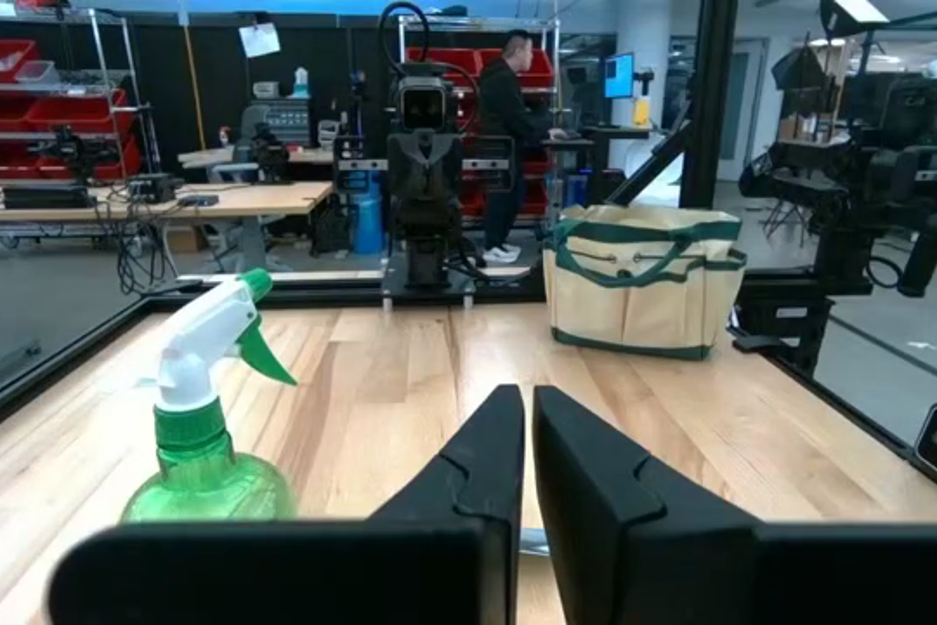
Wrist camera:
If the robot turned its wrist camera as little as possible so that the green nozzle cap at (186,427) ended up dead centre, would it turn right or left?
Left
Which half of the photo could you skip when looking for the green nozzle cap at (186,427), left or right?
Right
